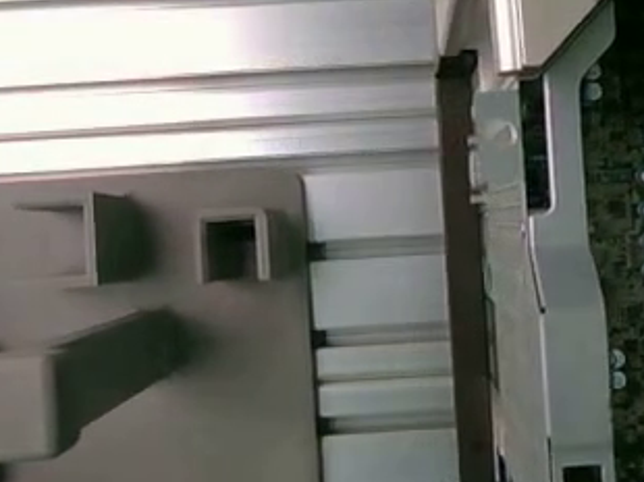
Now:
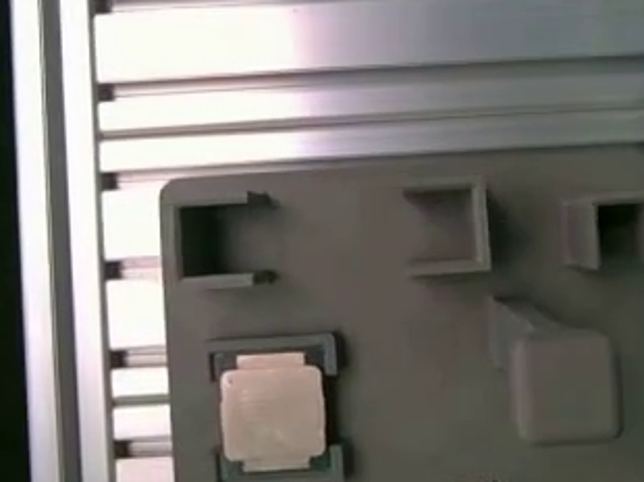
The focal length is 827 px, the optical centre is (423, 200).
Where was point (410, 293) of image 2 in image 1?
[60, 306]
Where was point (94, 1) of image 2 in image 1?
out of view
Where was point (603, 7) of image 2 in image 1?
[261, 24]
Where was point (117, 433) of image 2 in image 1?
out of view
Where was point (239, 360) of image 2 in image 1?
out of view
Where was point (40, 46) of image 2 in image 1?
out of view
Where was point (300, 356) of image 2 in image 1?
out of view
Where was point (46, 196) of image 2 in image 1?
out of view
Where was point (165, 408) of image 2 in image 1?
out of view
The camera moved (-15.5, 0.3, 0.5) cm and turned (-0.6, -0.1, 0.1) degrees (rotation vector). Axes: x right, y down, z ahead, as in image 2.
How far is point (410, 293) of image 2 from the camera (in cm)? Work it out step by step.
Same point in image 1: (60, 306)
Lens distortion: small
With the camera's turn undone = (60, 306) rotated by (0.6, 0.1, -0.1) degrees = (62, 298)
Parallax in x = 62 - 410 = -348 px
Pixels from centre = 62 - 423 = -361 px
Depth = (focal length * move right - pixels from centre * move ahead) / parallax = (827 * (-15.5) - (-361) * 0.5) / (-348) = (-12818.5 - (-180.5)) / (-348) = -12638 / (-348) = 36.3 cm
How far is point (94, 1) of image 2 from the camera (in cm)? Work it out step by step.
Same point in image 1: out of view, so can't triangulate
Estimated depth ≈ 37.2 cm
